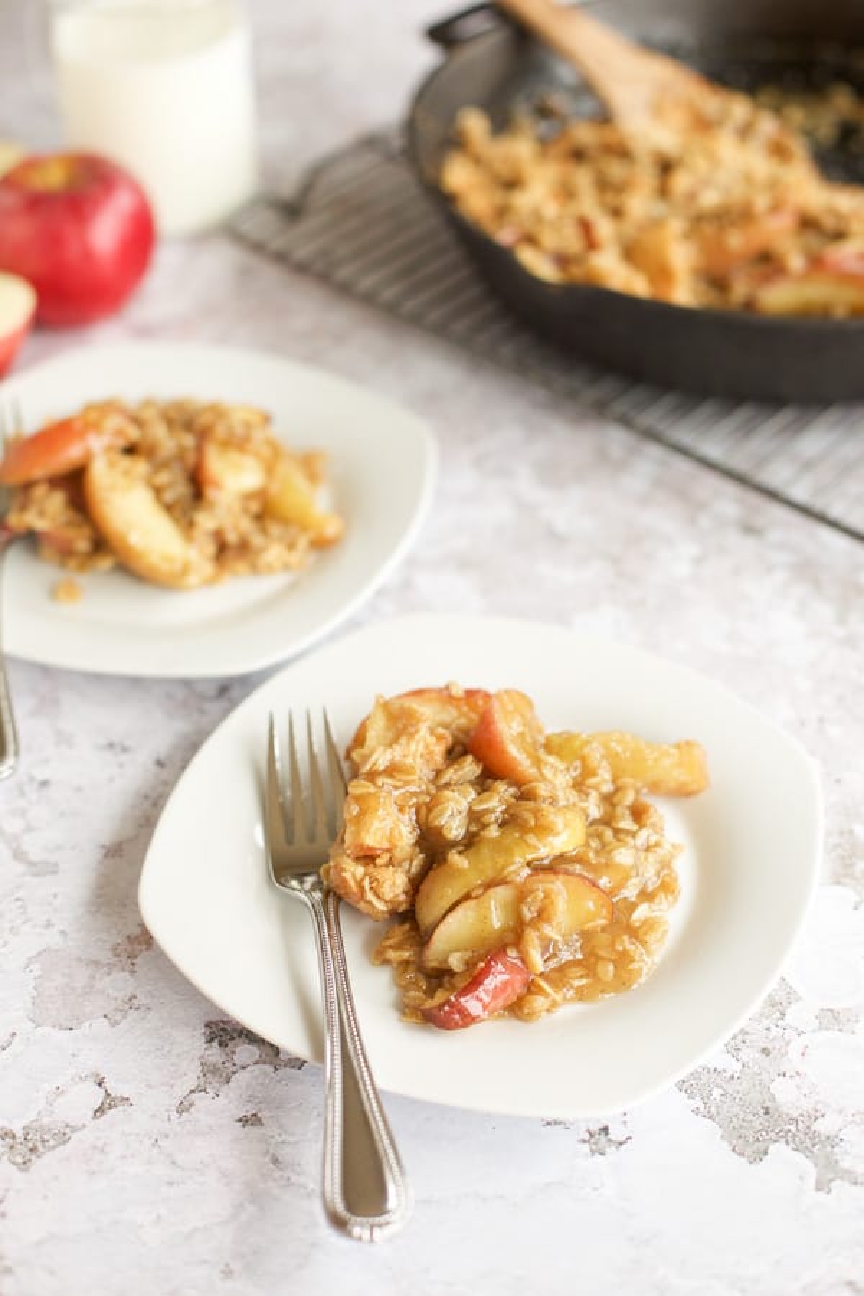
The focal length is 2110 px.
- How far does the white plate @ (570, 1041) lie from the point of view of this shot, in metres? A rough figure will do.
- 0.59 m
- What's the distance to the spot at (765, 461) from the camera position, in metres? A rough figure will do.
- 0.85 m
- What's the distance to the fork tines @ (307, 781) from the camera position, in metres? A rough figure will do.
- 0.68 m
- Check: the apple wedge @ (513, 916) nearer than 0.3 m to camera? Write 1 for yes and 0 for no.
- 0
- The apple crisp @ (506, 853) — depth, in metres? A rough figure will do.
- 0.61 m
